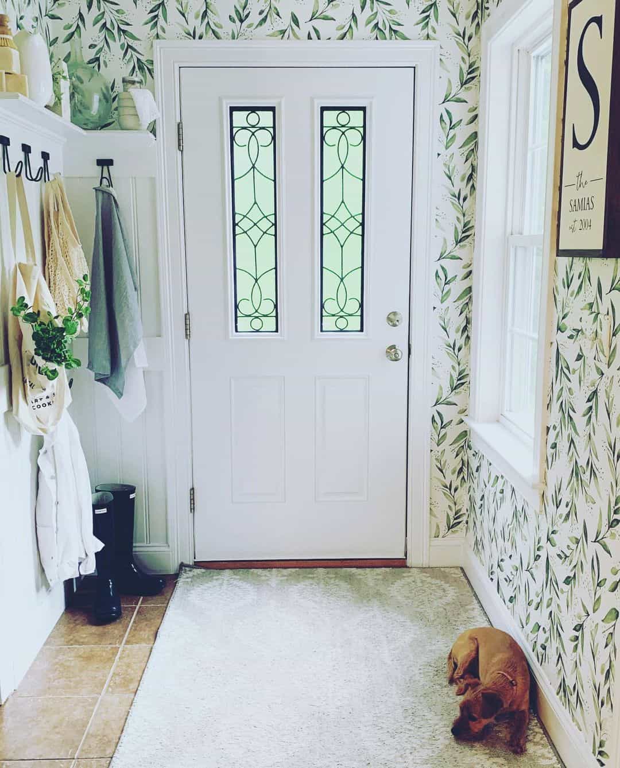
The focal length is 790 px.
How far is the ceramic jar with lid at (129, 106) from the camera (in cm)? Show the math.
Edges: (127, 76), (129, 130)
Real size ~ 20.0 cm
Size in the image = sqrt((129 - 127)**2 + (130 - 76)**2) = 54 px
Depth = focal length * real size / size in the image = 790 * 20.0 / 54 = 292.6 cm
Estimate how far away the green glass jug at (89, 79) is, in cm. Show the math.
Edges: (78, 39), (86, 130)
Real size ~ 33.7 cm
Size in the image = sqrt((86 - 78)**2 + (130 - 39)**2) = 91 px
Depth = focal length * real size / size in the image = 790 * 33.7 / 91 = 292.6 cm
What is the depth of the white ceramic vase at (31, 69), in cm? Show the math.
Edges: (28, 32), (43, 107)
Real size ~ 22.4 cm
Size in the image = sqrt((43 - 28)**2 + (107 - 32)**2) = 76 px
Depth = focal length * real size / size in the image = 790 * 22.4 / 76 = 232.8 cm
